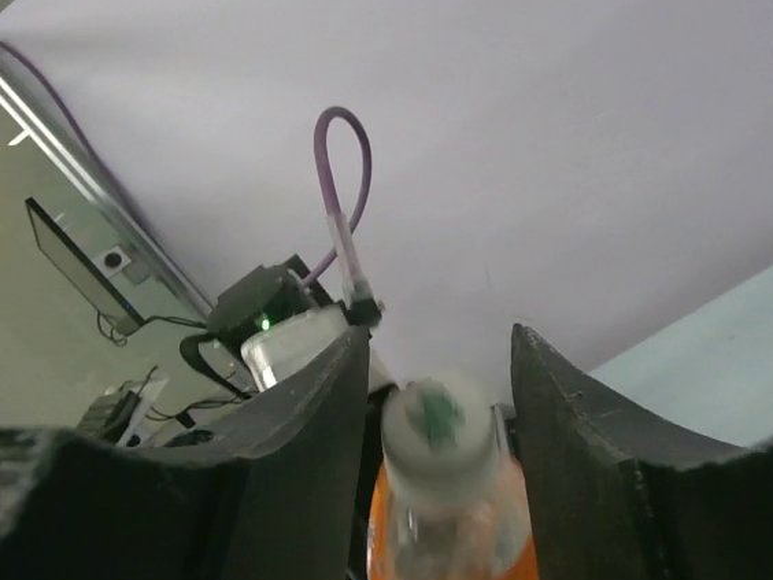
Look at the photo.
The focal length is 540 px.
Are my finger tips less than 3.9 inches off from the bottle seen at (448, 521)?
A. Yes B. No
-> A.
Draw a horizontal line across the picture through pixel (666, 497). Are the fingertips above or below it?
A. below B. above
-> B.
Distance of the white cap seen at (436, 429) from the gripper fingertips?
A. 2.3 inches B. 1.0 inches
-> B.
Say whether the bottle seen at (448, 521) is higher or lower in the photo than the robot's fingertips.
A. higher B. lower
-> B.
